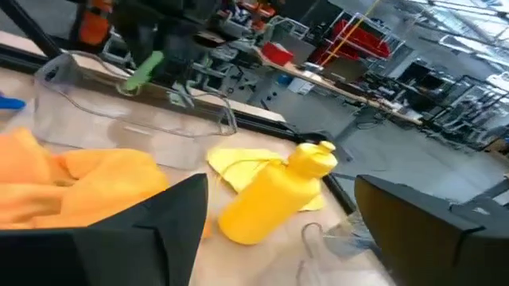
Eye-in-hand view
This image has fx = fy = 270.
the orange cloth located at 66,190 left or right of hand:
left
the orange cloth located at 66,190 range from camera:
29.7 centimeters
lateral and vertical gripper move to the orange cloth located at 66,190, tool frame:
22.1 centimeters to the left, 9.9 centimeters down
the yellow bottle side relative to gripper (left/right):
right
